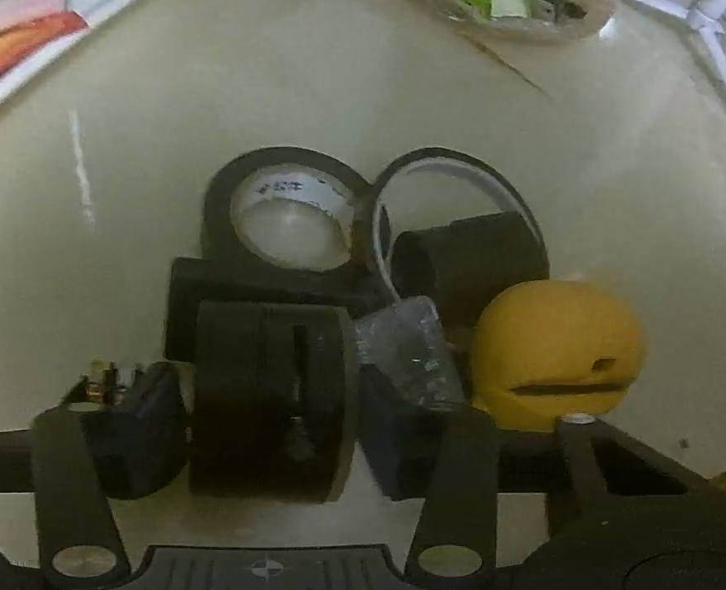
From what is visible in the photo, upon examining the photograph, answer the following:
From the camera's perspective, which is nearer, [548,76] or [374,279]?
[374,279]

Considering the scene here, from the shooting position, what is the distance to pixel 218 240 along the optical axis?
0.704 feet

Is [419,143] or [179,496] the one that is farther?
[419,143]

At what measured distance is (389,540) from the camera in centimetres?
19.6

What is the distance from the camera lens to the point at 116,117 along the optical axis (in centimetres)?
25.7

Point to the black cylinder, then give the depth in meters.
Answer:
[266,395], 0.144 meters

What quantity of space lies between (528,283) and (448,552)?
0.15 metres

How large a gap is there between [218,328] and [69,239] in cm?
10.6

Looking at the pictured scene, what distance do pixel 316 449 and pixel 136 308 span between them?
0.335 feet

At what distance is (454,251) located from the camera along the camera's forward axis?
0.22 metres

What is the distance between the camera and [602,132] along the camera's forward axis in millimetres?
364

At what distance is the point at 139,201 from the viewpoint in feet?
0.78

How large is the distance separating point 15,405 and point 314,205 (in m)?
0.14

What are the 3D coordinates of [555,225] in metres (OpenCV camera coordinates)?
(0.099, -0.033, 0.303)

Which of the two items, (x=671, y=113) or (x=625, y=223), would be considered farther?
(x=671, y=113)

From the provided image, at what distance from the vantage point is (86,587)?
56mm

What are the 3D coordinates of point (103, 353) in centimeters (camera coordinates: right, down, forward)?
(-8.9, 2.2, 20.0)

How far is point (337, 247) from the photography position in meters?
0.25
